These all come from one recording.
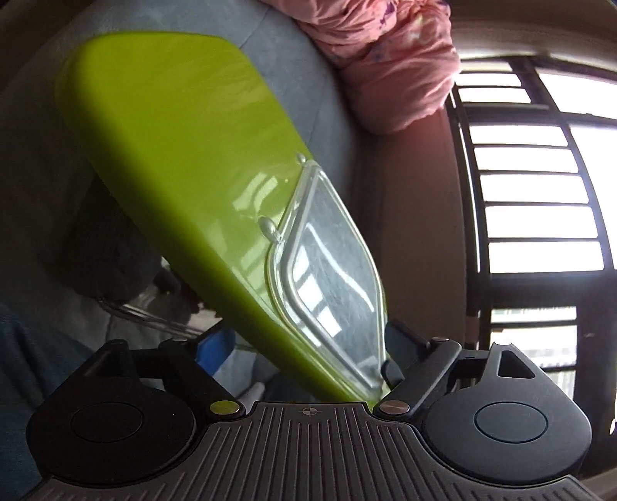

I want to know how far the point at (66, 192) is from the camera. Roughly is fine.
It's roughly 19 cm from the lens.
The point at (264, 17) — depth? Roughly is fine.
The point at (264, 17) sits about 46 cm away.
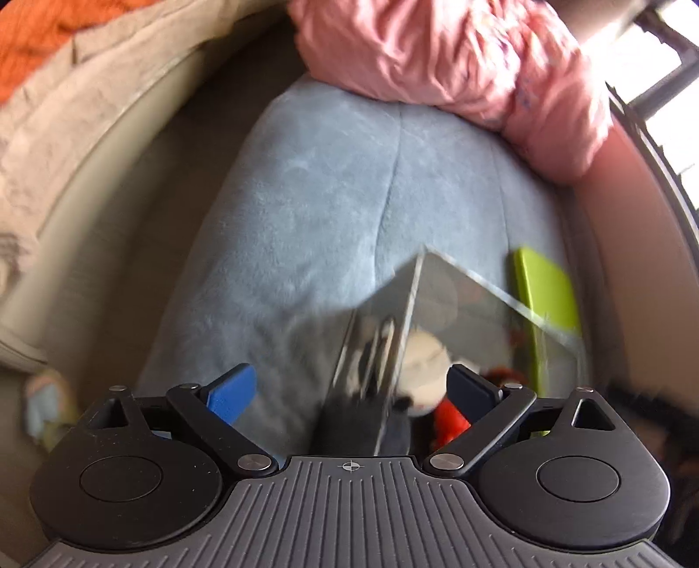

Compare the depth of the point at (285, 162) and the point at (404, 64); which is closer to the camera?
Closer: the point at (285, 162)
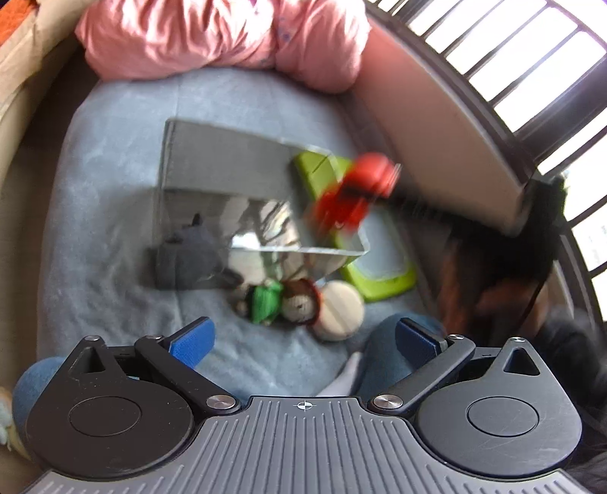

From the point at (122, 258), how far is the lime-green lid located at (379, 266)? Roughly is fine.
It's about 48 cm.
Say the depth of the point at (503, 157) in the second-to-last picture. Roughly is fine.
76 cm or so.
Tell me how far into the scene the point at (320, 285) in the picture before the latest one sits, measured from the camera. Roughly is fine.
It's 38 cm away.
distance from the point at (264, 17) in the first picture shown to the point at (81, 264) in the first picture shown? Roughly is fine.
It comes to 60 cm.
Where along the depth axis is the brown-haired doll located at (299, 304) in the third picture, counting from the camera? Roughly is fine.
It's 42 cm away.
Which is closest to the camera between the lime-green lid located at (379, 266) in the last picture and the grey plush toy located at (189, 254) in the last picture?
The grey plush toy is closer to the camera.
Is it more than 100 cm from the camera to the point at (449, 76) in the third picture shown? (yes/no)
no
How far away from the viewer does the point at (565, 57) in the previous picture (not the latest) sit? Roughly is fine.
Depth: 54 cm.
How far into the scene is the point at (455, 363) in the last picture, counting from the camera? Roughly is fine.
Somewhere near 8 cm.
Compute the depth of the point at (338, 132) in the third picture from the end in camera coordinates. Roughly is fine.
Roughly 78 cm.
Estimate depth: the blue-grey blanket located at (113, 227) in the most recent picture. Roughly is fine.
Depth: 36 cm.
